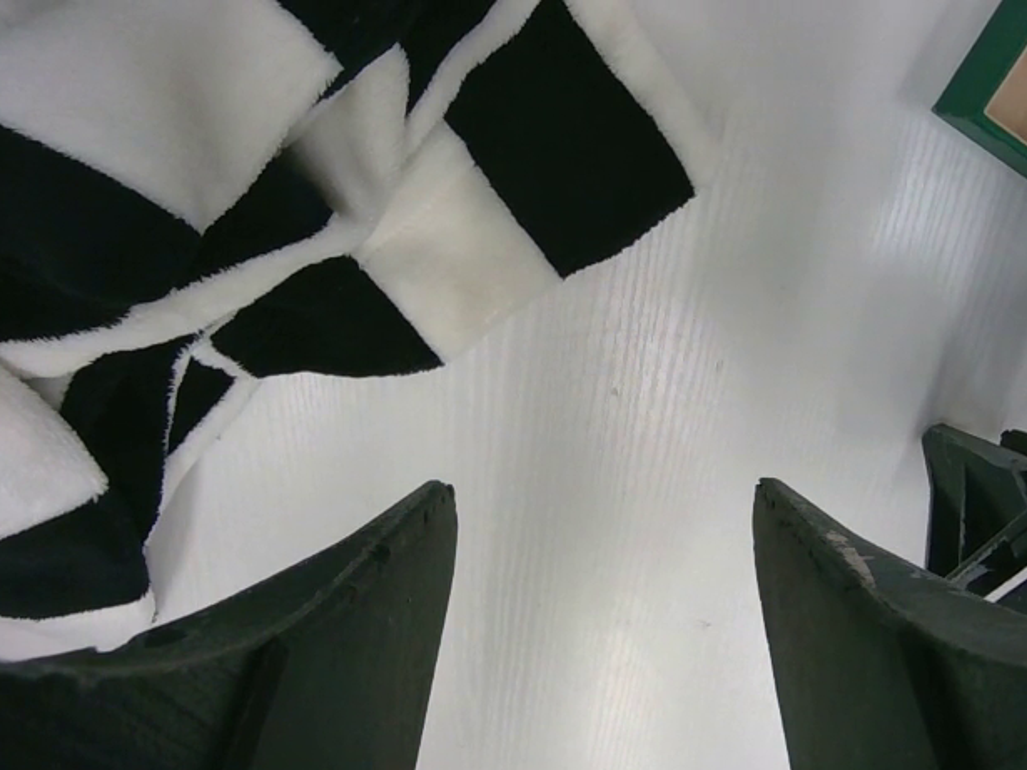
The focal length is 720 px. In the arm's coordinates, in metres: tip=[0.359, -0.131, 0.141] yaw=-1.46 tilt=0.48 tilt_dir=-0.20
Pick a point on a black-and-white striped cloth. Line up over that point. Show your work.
Black-and-white striped cloth: at (232, 192)
Going straight down, the gripper lands at: (547, 306)
Gap right in the image ≈ -0.075 m
Gap up in the image ≈ 0.055 m
Image right, in the arm's axes = (cos(yaw), sin(yaw)) = (cos(-1.46), sin(-1.46)) = (0.111, -0.994)
Image up, in the arm's axes = (-sin(yaw), cos(yaw)) = (0.994, 0.111)
Move = gap right · image right + gap up · image up = -0.075 · (0.111, -0.994) + 0.055 · (0.994, 0.111) = (0.046, 0.081) m
New position = tip + move = (0.359, -0.131) + (0.046, 0.081) = (0.405, -0.050) m
Distance to move = √(0.046² + 0.081²) = 0.093 m
Lined up before moving (within 0.02 m)? 0.093 ≥ 0.02, so no
